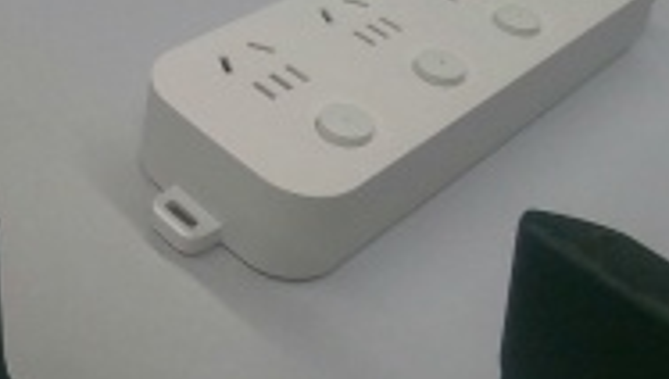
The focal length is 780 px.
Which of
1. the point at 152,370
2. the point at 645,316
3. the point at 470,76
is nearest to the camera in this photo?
the point at 645,316

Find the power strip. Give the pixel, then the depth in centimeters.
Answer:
(413,73), 22.5 centimeters

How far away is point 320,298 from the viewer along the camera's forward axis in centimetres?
20.2

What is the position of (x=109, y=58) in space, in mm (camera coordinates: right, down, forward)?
(-75, -44, 251)

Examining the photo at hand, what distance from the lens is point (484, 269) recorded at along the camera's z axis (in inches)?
8.77

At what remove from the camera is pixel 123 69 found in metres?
0.249

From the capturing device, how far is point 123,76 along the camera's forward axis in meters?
0.246

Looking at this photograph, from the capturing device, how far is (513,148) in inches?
10.37

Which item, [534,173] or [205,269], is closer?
[205,269]

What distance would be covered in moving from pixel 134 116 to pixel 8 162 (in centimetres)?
4.2

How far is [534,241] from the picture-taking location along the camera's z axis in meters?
0.098

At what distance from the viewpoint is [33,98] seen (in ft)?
0.754

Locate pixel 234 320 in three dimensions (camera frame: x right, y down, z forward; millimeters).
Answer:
(-25, 32, 190)

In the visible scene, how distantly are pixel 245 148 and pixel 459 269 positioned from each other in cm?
7.1

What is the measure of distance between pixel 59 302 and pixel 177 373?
0.035 metres

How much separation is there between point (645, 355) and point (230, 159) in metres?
0.120

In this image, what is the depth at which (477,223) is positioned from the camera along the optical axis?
0.236 meters

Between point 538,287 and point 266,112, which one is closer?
point 538,287
